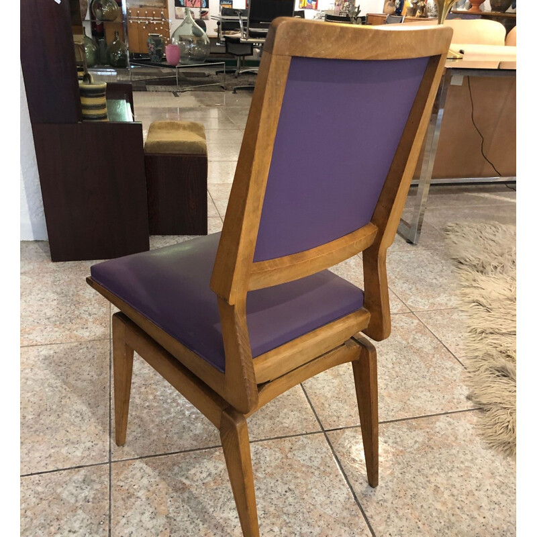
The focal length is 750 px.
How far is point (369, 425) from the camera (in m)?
1.679
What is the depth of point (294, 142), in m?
1.333
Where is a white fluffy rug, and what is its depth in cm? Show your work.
Position in the image: (490, 324)
Endpoints: (480, 223), (502, 451)
Size in pixels = √((502 - 480)² + (451 - 223)²) = 229 px
True size ≈ 66.7 cm
Depth = focal length · true size / size in pixels = 750 · 66.7 / 229 = 218.4 cm
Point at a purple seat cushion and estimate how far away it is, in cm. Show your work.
Position in the image: (198, 305)
Endpoints: (93, 279), (357, 309)
Size in pixels = √((357 - 93)² + (309 - 279)²) = 266 px
True size ≈ 54.7 cm
Depth = focal length · true size / size in pixels = 750 · 54.7 / 266 = 154.2 cm
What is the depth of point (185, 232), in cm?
255.6
